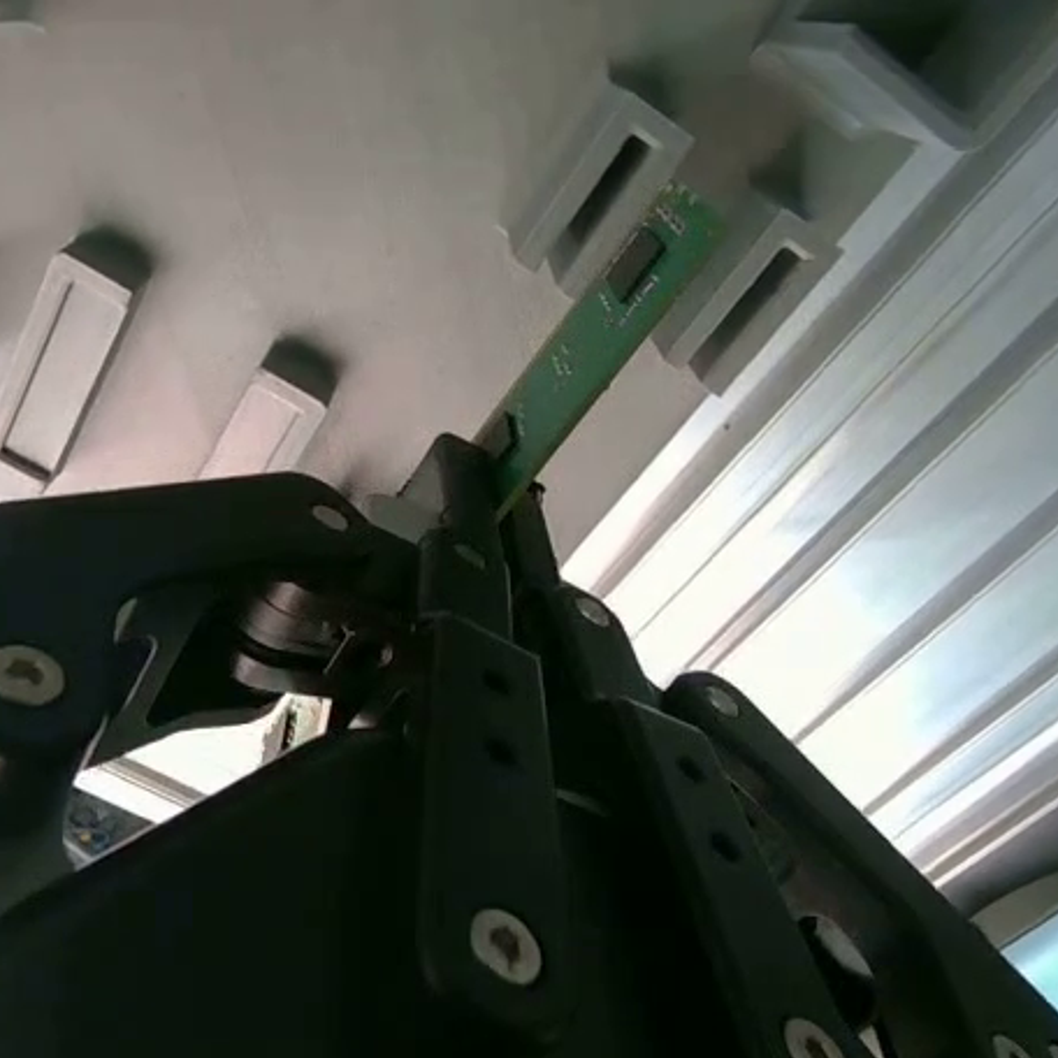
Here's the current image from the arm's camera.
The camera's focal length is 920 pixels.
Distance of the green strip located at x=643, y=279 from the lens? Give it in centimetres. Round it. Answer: 14 centimetres.
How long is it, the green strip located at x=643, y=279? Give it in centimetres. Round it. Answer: 5 centimetres.
